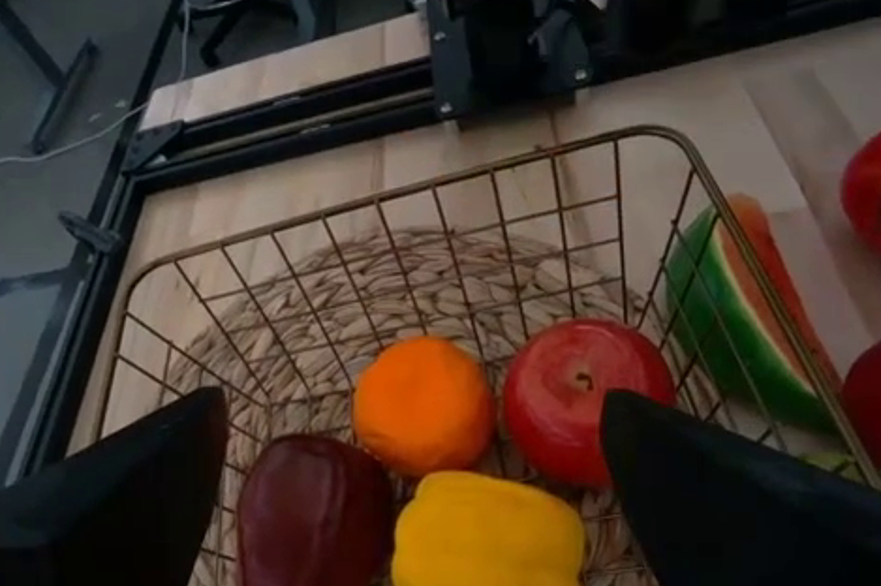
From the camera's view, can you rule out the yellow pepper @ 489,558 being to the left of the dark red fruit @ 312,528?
Yes.
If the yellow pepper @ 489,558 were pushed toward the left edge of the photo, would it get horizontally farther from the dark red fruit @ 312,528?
No.
